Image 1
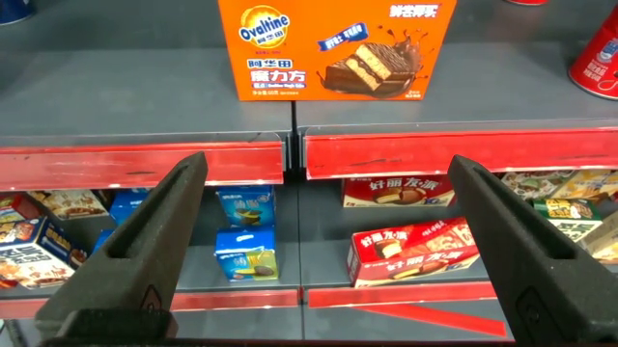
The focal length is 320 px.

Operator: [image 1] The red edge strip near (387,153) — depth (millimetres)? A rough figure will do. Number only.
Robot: 287
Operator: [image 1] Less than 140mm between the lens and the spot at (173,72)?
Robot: Nope.
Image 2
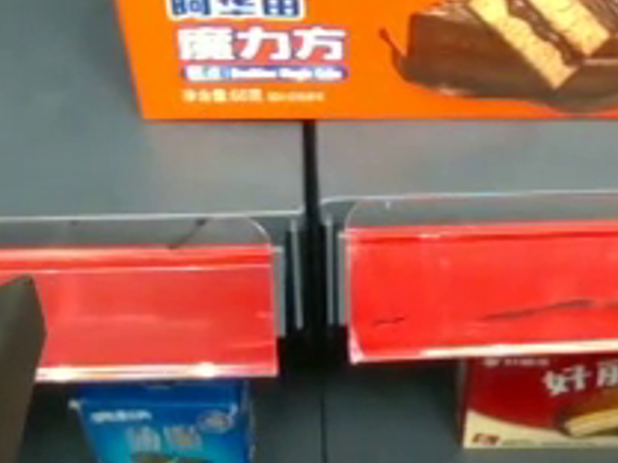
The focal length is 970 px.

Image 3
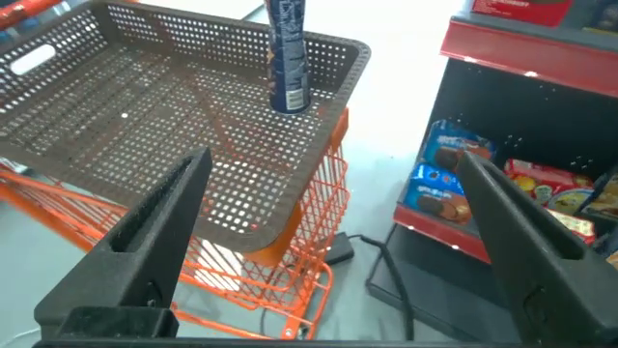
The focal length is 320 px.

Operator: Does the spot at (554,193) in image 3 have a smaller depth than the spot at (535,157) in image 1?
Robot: Nope.
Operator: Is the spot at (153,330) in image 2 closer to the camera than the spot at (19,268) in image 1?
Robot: Yep.
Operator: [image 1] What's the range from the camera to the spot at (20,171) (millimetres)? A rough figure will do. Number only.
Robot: 281
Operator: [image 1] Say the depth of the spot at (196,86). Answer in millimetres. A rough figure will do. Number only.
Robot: 314
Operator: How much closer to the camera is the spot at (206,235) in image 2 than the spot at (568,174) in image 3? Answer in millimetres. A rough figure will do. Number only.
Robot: 345
